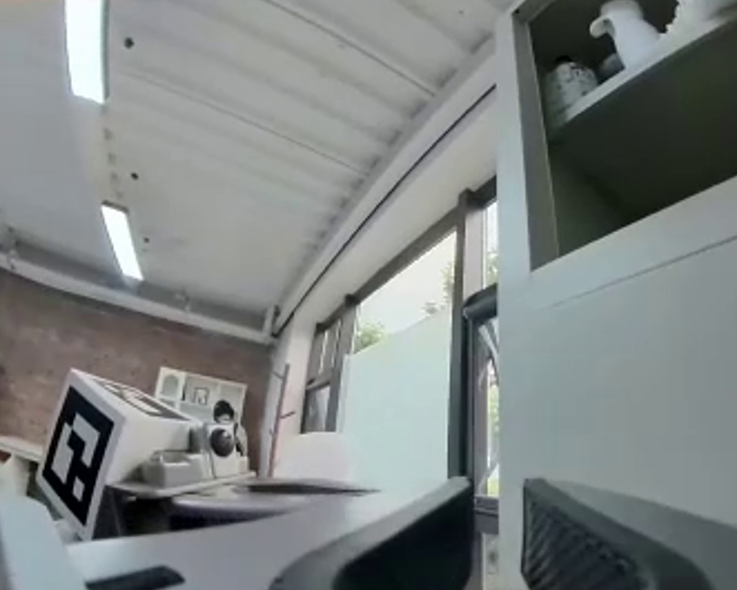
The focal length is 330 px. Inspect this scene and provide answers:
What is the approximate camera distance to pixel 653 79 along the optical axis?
204mm

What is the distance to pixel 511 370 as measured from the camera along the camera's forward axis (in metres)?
0.182

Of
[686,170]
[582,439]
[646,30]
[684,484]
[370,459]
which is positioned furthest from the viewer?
[370,459]

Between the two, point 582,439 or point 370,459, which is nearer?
point 582,439

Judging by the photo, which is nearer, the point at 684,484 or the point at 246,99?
the point at 684,484

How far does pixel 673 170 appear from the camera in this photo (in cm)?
27.0

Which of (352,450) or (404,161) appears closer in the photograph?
(352,450)

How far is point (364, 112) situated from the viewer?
1829 mm

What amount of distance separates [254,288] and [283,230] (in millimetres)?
1534

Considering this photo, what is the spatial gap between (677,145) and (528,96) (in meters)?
0.178

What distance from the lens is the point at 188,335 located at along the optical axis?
4.731m

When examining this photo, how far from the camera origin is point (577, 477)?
120 millimetres

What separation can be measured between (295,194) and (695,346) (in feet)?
8.872

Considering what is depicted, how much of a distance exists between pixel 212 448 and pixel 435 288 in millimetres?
1909

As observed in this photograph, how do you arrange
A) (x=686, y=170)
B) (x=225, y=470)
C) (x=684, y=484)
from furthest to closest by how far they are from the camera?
(x=686, y=170), (x=225, y=470), (x=684, y=484)

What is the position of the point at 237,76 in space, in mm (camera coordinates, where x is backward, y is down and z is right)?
(-1745, -1155, -775)

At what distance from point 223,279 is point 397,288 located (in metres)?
2.573

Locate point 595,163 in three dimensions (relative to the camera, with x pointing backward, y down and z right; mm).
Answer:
(-306, -157, 242)

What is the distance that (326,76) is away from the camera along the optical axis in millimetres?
1670

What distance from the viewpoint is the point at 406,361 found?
2079mm

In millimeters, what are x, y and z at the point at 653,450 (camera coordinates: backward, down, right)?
(-92, 63, 108)

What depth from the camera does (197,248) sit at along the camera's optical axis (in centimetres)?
359.6

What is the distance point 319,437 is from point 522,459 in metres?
1.200
